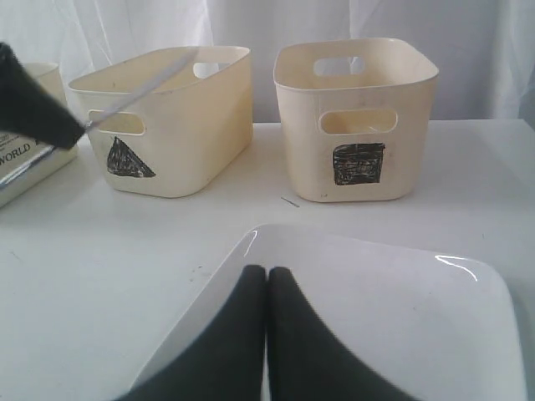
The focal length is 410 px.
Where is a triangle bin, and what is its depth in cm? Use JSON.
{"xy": [192, 125], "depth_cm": 48.1}
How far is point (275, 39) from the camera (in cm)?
71.8
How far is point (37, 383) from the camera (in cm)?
30.9
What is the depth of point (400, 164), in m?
0.438
